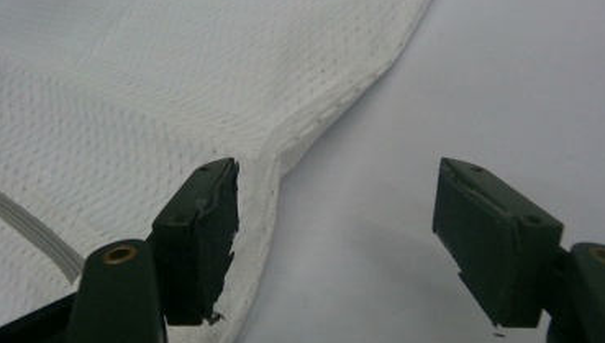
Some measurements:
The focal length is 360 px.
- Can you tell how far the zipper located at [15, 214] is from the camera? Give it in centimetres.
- 18.0cm.
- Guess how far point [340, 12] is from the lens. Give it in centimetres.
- Estimated at 19.7cm.
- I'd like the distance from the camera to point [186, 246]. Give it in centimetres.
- About 7.0cm from the camera.
